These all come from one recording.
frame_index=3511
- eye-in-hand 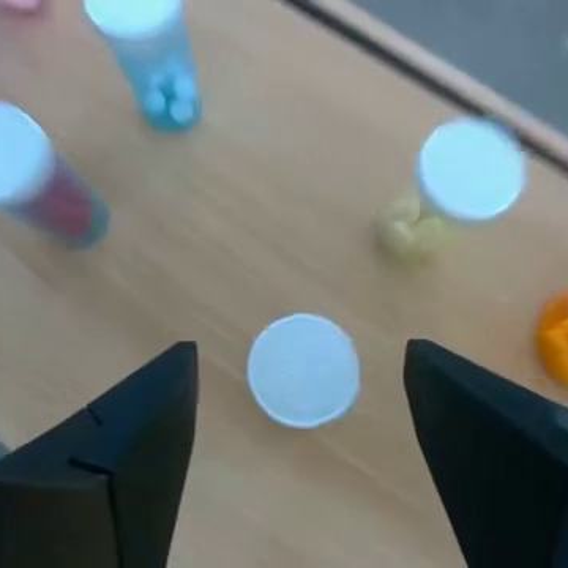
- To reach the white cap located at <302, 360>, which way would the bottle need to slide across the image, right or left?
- Right.
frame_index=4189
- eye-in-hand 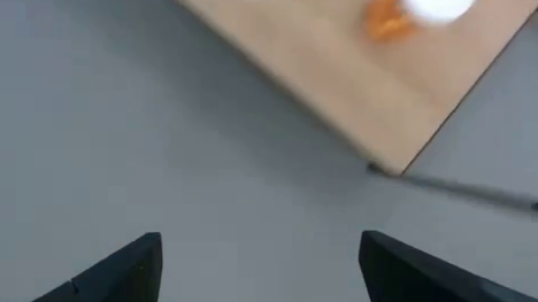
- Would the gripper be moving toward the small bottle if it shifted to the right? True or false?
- True.
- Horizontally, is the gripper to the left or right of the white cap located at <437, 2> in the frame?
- Left.
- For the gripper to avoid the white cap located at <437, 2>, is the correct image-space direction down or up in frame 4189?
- Down.
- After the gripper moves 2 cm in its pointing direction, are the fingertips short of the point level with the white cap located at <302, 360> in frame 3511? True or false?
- False.
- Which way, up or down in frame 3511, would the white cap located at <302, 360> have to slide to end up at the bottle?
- Up.
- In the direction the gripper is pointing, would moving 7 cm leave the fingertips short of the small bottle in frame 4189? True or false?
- True.
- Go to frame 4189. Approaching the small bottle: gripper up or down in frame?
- Up.
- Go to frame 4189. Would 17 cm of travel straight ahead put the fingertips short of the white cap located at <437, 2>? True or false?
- False.
